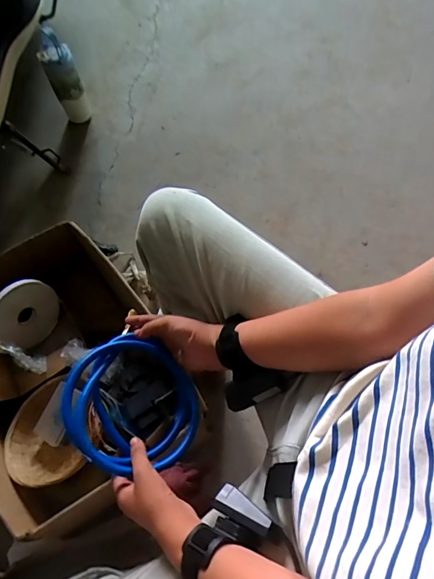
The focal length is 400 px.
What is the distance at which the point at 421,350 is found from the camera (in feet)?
0.864

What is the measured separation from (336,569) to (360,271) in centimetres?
88.4

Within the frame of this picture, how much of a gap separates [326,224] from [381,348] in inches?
32.30

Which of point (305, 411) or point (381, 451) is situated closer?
point (381, 451)

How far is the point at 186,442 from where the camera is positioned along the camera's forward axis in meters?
0.507

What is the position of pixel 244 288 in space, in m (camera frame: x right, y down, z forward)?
(0.035, -0.002, 0.503)

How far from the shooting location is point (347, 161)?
1223 mm

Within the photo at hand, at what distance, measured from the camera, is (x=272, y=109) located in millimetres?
1423

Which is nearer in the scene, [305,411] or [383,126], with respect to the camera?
[305,411]

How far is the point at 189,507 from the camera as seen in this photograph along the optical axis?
448mm

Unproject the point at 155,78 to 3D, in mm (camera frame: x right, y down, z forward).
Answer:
(-218, -741, 1400)

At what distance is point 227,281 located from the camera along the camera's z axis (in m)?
0.509

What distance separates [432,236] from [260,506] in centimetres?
93.8

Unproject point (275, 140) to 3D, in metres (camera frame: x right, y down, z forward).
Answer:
(0.175, -0.449, 1.198)

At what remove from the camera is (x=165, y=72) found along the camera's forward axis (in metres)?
1.426

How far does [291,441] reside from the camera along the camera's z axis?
1.298 feet

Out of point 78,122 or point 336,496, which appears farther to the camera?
point 78,122

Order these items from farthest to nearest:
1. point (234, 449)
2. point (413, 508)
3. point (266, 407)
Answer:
1. point (234, 449)
2. point (266, 407)
3. point (413, 508)

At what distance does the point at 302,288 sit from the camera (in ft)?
1.617

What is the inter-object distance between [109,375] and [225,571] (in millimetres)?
539

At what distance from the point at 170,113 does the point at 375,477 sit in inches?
50.35

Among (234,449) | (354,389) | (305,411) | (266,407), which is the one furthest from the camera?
(234,449)

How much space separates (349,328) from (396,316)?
5.1 cm
